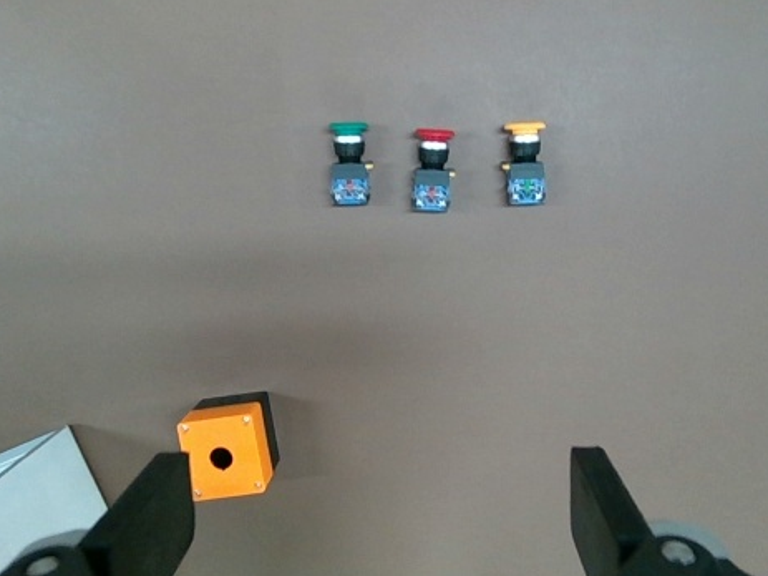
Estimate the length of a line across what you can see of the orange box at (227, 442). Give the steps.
Physical size ≈ 9.6 cm
Opposite edges: (221, 397), (235, 495)
Size in pixels = √((235 - 221)² + (495 - 397)²) = 99 px
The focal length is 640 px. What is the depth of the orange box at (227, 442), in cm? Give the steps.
Distance from the camera = focal length · physical size / size in pixels = 640 · 9.6 / 99 = 62.1 cm
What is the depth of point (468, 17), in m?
0.612
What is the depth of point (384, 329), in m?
0.653
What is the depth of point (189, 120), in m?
0.629
